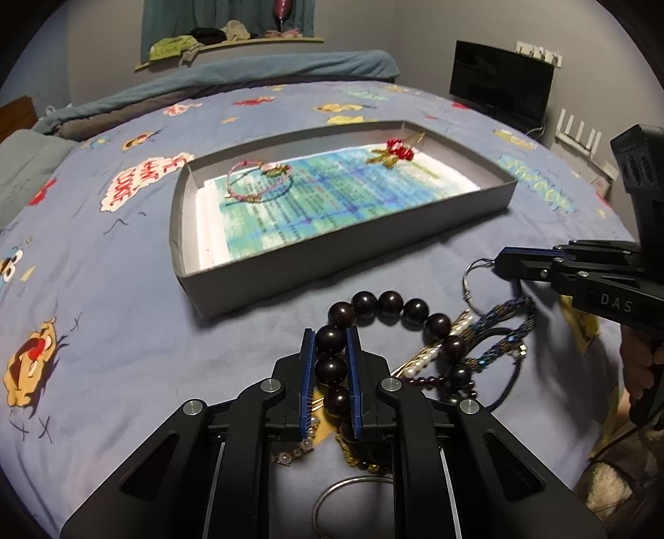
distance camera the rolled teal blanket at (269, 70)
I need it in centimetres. 81.7 cm.
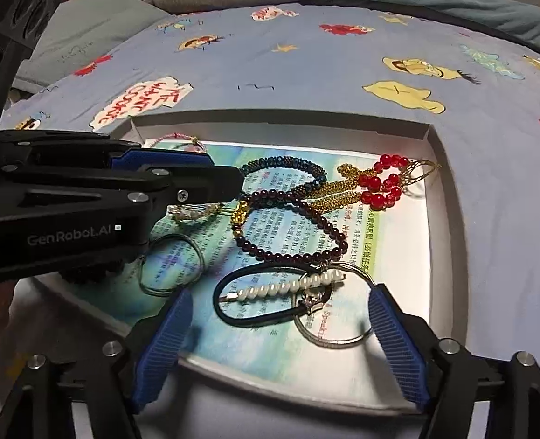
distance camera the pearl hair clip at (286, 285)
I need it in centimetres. 15.0 cm.
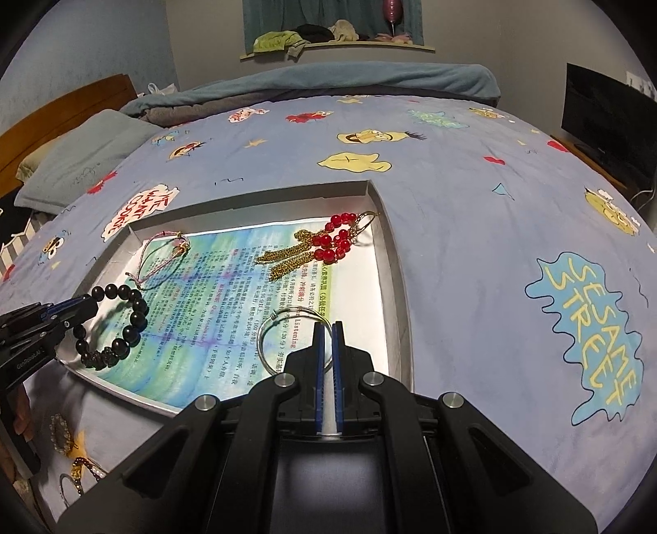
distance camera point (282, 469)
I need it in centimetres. 9.0 cm.
